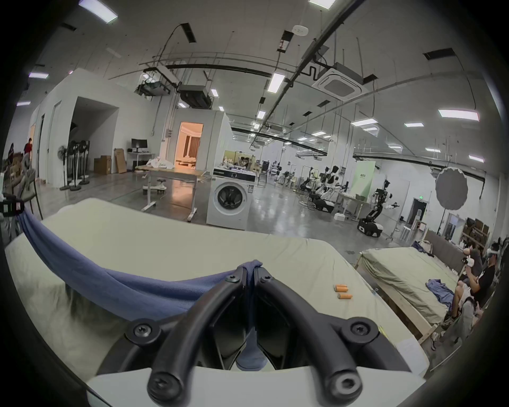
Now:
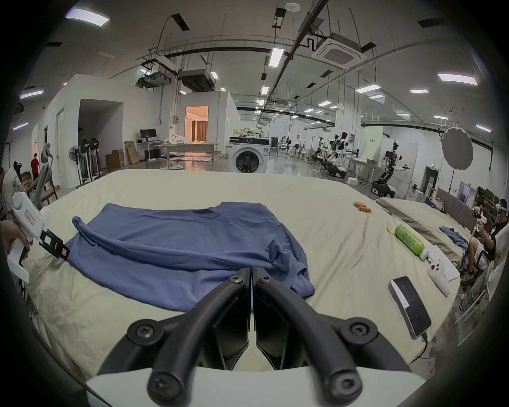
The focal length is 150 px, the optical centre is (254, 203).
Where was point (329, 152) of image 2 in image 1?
[319, 184]
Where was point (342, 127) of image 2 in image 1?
[334, 159]
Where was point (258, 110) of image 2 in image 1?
[253, 133]
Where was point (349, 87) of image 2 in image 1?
[344, 119]
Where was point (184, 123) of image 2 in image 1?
[177, 138]
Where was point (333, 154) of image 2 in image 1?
[322, 187]
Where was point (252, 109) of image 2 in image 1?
[247, 132]
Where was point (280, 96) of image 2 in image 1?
[276, 121]
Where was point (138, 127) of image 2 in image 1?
[130, 135]
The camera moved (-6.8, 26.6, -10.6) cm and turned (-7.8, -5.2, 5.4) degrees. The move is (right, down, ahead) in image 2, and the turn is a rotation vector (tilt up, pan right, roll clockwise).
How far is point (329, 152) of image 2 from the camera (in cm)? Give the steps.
Match in image 1: (319, 184)
Lens distortion: too large to triangulate
Depth by eye ≈ 545.2 cm
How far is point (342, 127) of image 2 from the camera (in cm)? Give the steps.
Match in image 1: (334, 159)
Lens distortion: too large to triangulate
Depth by eye ≈ 549.0 cm
